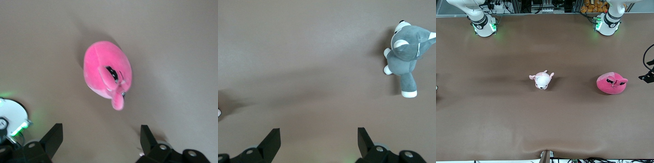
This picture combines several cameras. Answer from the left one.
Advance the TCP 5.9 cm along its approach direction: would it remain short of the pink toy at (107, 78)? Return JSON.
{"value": true}

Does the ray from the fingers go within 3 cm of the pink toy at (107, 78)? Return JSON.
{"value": false}

